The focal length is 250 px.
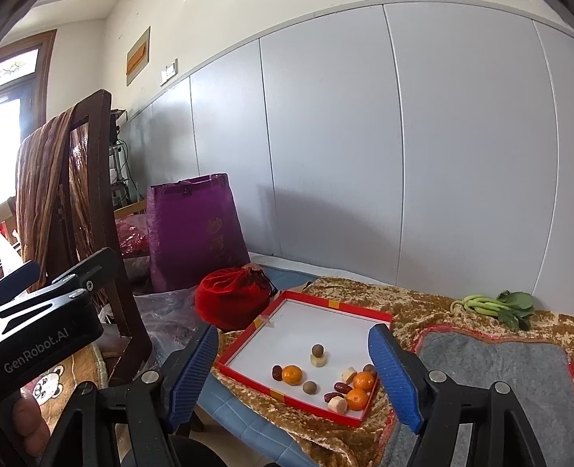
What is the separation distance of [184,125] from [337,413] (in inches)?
43.76

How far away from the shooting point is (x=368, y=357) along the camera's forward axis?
1.315 feet

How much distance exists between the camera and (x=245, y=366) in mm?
402

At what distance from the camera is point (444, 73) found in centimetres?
37.8

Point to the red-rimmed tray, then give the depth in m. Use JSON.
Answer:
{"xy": [245, 340], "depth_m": 0.452}

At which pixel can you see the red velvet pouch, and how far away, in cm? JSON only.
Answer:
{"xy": [231, 300], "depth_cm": 49.4}

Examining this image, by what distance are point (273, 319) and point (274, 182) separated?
418 mm

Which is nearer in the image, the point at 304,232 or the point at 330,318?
the point at 330,318

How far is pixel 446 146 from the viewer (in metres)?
0.439

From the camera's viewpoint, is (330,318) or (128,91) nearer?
(330,318)

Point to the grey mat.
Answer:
(500, 371)

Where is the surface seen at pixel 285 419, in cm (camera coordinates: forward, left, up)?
(27.5, 0.4, -25.5)

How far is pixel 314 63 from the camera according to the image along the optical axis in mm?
551

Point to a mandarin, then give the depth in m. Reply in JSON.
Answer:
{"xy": [292, 375], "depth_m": 0.352}

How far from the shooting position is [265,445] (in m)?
0.256

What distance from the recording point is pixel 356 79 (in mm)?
507

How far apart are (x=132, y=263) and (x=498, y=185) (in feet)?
3.284

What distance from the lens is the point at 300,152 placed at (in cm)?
67.1

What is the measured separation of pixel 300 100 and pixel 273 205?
33.7 cm

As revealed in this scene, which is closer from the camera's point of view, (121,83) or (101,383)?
(101,383)

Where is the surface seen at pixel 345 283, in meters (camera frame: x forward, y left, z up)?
(0.626, -0.152, -0.130)

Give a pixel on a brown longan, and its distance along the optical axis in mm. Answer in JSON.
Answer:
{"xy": [318, 351], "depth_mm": 391}
